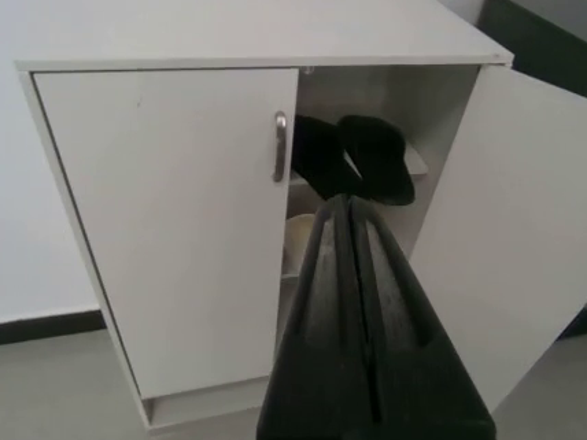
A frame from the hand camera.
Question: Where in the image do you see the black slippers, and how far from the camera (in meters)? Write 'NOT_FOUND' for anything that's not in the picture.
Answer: [375, 156], 0.685 m

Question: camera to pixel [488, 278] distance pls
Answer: 0.669 m

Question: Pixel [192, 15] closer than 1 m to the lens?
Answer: yes

